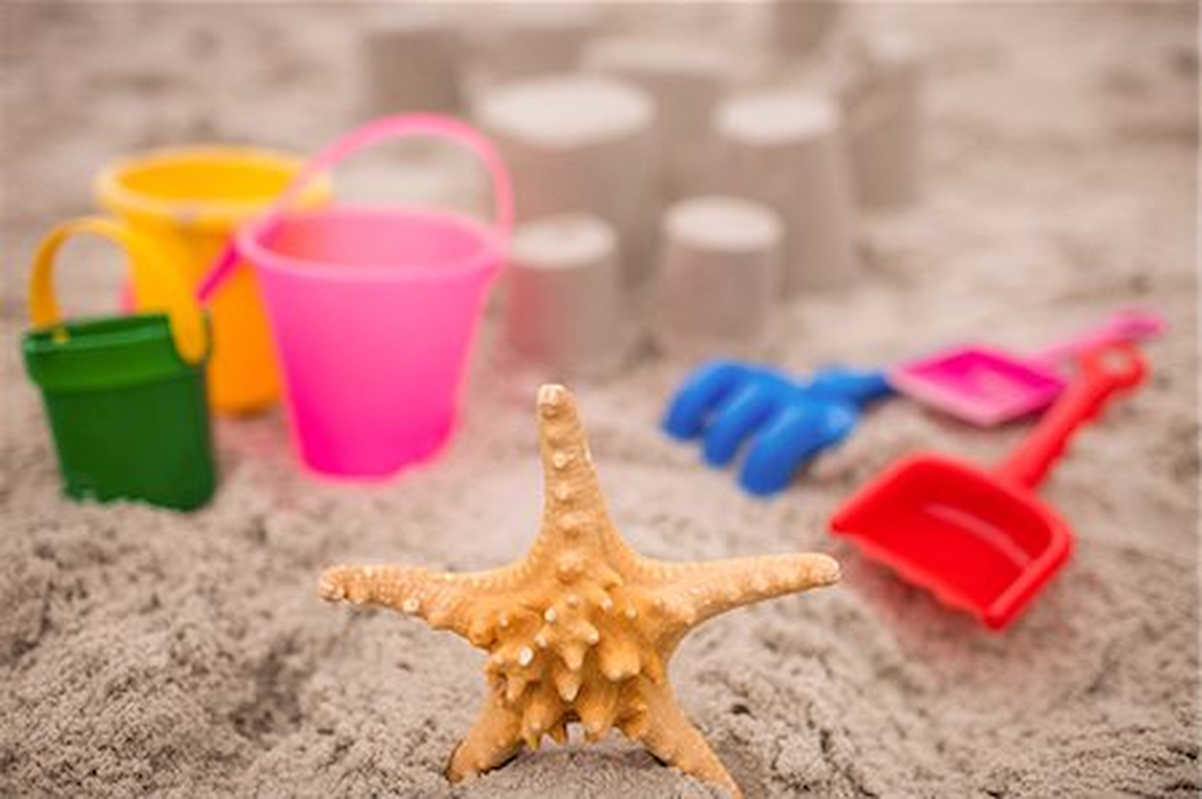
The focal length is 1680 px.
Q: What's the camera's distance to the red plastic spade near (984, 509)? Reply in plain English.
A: Its depth is about 88.4 centimeters.
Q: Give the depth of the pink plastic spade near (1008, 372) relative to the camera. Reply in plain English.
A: Its depth is about 102.2 centimeters.
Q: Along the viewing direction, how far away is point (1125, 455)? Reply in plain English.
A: Point (1125, 455) sits about 95.9 centimeters away.
